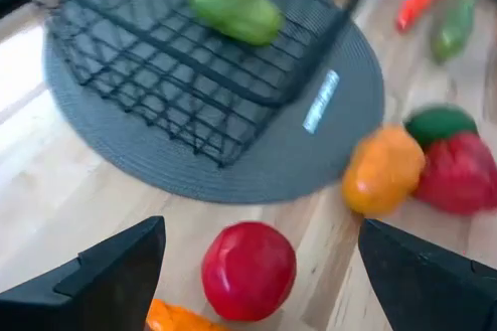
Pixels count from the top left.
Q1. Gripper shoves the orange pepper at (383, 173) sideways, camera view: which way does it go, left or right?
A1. right

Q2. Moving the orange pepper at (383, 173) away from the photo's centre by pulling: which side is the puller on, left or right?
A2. right

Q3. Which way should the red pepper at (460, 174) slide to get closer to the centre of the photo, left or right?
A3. left

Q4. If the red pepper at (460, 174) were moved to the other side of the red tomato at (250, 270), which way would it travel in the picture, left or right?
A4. left

